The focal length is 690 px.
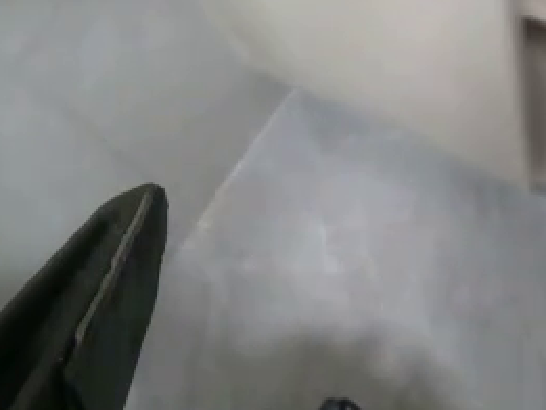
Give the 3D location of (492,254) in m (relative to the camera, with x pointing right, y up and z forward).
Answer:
(0.276, -0.061, 0.825)

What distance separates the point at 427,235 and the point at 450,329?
0.418 feet

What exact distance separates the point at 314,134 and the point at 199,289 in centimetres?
27.4

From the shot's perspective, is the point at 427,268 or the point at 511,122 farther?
the point at 427,268

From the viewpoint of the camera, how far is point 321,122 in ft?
3.241

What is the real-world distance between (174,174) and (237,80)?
0.498 feet

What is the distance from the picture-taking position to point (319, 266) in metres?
0.922

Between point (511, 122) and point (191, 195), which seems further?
point (191, 195)

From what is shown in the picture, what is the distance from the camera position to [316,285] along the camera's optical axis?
91.4 cm

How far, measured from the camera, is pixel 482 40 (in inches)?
20.06

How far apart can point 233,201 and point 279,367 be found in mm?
252

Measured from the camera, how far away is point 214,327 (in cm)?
95.9

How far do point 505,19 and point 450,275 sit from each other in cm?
43.7

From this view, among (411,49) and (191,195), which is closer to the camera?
(411,49)

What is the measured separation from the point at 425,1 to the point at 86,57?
392 mm

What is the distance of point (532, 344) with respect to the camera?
2.525 feet

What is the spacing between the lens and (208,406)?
0.922 metres

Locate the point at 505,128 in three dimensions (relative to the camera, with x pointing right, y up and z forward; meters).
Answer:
(0.219, 0.072, 0.618)

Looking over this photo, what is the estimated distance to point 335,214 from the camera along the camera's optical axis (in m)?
0.935

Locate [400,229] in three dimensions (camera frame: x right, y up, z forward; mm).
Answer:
(170, -31, 888)

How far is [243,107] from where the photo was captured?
3.172ft
